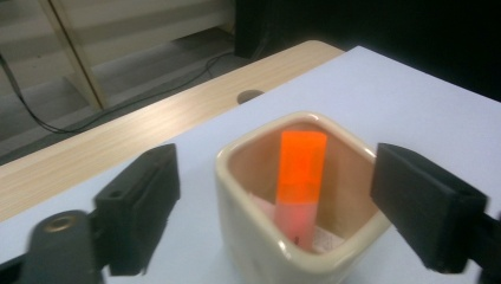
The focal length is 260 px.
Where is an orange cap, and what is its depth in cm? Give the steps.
Position in the image: (303, 143)
Endpoints: (298, 202), (304, 131)
Apparent size = sqrt((304 - 298)^2 + (202 - 131)^2) = 71 px
Actual size: about 4.0 cm
Depth = focal length * actual size / apparent size = 260 * 4.0 / 71 = 14.6 cm
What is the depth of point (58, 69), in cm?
115.8
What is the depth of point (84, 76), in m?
1.247
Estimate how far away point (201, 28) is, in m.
1.618
